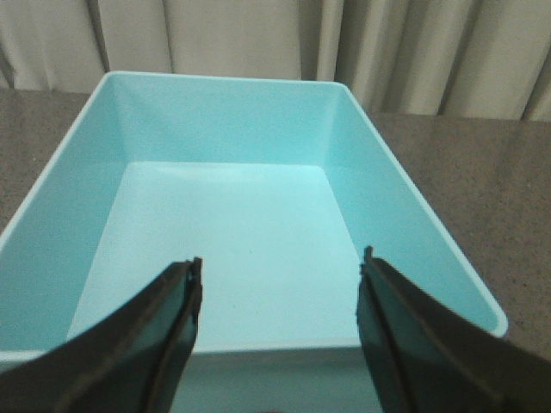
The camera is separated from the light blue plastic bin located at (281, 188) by 44.3 centimetres.
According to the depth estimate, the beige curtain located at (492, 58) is 63.2 centimetres from the camera.
